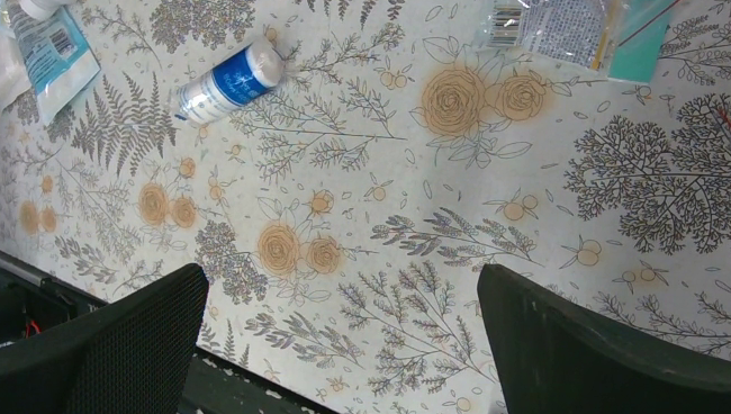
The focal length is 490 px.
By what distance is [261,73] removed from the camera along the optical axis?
34.1 cm

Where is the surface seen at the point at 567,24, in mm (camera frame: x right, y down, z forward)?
(106, -97, 260)

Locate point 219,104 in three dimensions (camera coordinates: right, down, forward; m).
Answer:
(-0.110, -0.078, 0.364)

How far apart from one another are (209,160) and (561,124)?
0.895ft

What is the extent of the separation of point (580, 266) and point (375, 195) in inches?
5.33

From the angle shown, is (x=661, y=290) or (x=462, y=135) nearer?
(x=661, y=290)

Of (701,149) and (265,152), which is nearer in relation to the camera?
(701,149)

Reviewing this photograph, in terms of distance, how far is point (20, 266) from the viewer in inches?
21.77

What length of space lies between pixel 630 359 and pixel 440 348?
25.6cm

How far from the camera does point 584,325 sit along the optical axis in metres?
0.093

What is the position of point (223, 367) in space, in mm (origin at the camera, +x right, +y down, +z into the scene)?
(-123, 139, 414)

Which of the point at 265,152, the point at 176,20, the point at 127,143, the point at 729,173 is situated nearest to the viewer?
the point at 729,173

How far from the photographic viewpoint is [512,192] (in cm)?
29.4

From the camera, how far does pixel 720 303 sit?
251mm

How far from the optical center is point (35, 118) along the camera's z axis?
521 mm

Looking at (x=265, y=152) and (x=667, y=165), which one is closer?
(x=667, y=165)

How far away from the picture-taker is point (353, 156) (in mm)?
342

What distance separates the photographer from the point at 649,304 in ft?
0.871

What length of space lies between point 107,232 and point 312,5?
30.5 cm

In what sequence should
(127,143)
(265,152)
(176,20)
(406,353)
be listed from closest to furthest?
(406,353)
(265,152)
(176,20)
(127,143)

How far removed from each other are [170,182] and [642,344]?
1.353ft

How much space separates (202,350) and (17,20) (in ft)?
1.240

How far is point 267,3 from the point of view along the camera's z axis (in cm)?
36.7
